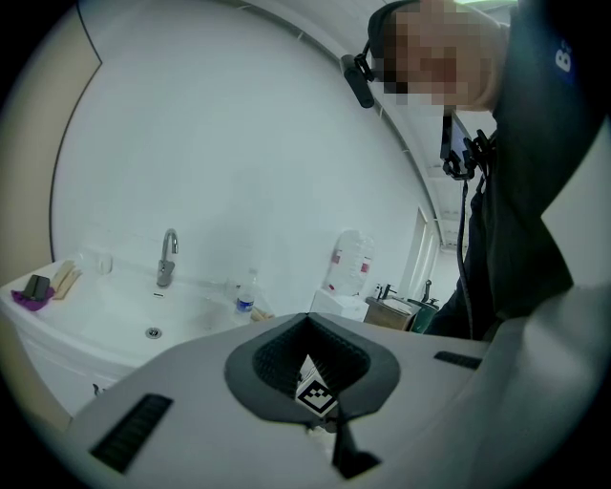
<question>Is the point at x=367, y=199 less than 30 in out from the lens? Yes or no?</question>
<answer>No.</answer>
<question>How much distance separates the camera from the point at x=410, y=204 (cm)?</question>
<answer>It's roughly 181.5 cm from the lens.</answer>
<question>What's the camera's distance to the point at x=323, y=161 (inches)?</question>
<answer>34.1 in, roughly.</answer>
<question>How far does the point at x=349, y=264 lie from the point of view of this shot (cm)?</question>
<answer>About 91.5 cm.</answer>
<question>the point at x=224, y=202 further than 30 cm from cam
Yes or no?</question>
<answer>Yes.</answer>
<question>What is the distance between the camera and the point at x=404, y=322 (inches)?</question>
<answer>About 43.5 in.</answer>
